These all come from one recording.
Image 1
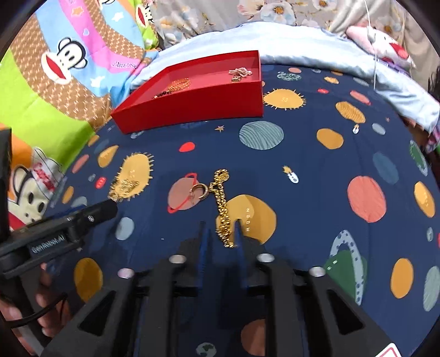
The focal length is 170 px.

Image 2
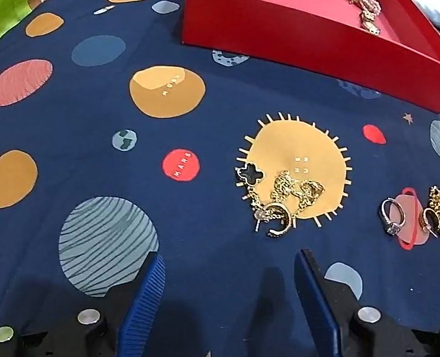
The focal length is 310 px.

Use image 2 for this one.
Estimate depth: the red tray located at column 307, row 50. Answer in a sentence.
The range from the camera to the red tray located at column 307, row 50 is 20.4 centimeters.

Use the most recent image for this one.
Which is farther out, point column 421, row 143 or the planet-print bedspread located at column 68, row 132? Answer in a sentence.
Between point column 421, row 143 and the planet-print bedspread located at column 68, row 132, the greater distance from the camera belongs to point column 421, row 143.

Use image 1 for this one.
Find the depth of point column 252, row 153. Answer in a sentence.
Seen from the camera, point column 252, row 153 lies at a depth of 16.9 centimeters.

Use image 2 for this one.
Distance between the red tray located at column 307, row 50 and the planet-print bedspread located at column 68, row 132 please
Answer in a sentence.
The segment joining the red tray located at column 307, row 50 and the planet-print bedspread located at column 68, row 132 has a length of 17.2 centimeters.

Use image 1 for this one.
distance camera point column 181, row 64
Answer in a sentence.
The z-distance from the camera to point column 181, row 64 is 34.7 centimeters.

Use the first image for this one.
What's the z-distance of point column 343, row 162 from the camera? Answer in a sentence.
The distance from the camera to point column 343, row 162 is 13.9 centimeters.

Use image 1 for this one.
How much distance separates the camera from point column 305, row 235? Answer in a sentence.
From the lens, point column 305, row 235 is about 11.1 centimeters away.

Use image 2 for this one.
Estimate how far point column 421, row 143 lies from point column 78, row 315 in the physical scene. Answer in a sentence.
Taking depth into account, point column 78, row 315 and point column 421, row 143 are 24.8 centimeters apart.

